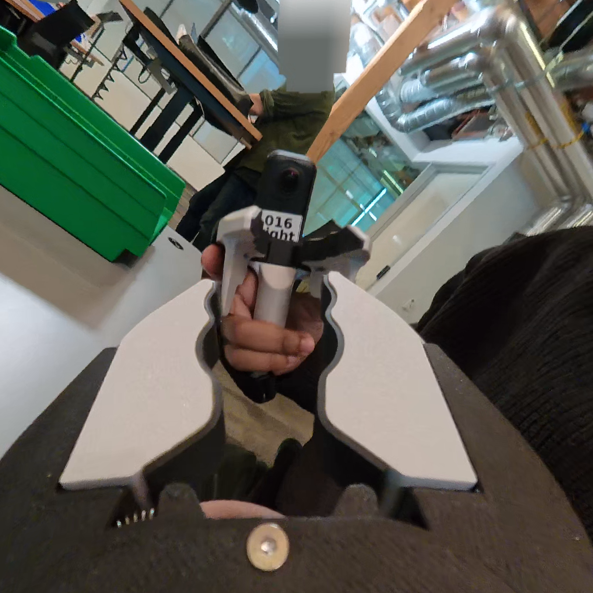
Question: How far away from the viewer does the spot at pixel [418, 121] sit?
1) 8.4 m
2) 3.8 m
3) 40.7 m
4) 18.5 m
Answer: 2

Question: Tell me the distance from the camera to the spot at pixel [293, 428].
1) 0.5 m
2) 2.1 m
3) 1.0 m
Answer: 2

Question: Is the camera closer to the black knit sleeve at [581, 387] than to the spot at pixel [67, 466]?
1) No
2) Yes
Answer: 1

Question: Who's farther from the camera here, the spot at pixel [549, 64] or the spot at pixel [278, 147]?
1) the spot at pixel [549, 64]
2) the spot at pixel [278, 147]
Answer: 1

Question: Tell me the distance from the viewpoint to the spot at pixel [493, 152].
1) 7.2 m
2) 3.3 m
3) 34.5 m
4) 15.8 m
Answer: 2

